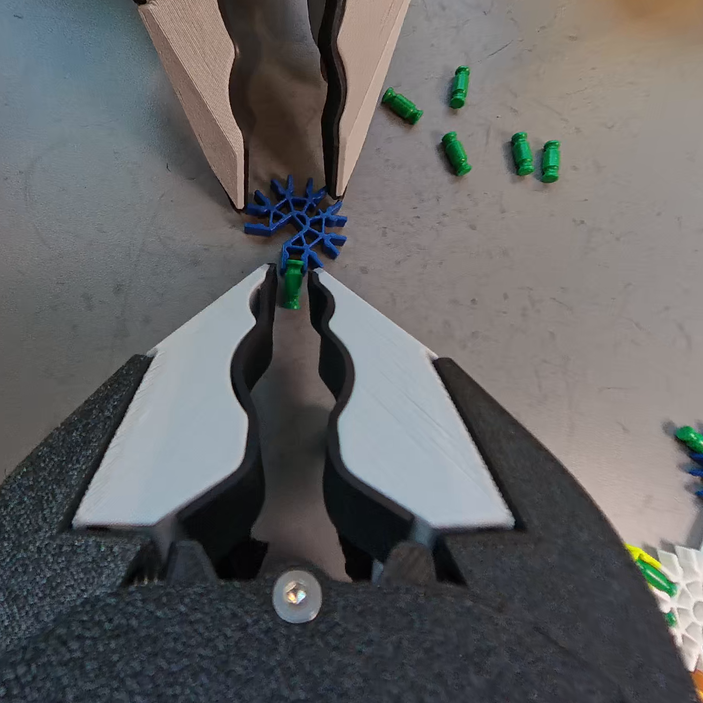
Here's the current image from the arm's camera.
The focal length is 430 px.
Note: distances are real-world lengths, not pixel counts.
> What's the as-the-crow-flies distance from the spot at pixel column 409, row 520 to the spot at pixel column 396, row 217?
0.130 meters
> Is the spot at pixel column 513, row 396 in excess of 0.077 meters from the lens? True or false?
true
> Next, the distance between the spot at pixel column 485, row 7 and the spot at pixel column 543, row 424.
0.187 meters
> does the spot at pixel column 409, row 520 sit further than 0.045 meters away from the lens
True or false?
true
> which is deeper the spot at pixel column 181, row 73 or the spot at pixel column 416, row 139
the spot at pixel column 416, row 139
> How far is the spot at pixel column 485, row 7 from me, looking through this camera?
0.198 meters
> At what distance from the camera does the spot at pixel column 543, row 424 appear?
0.175 meters
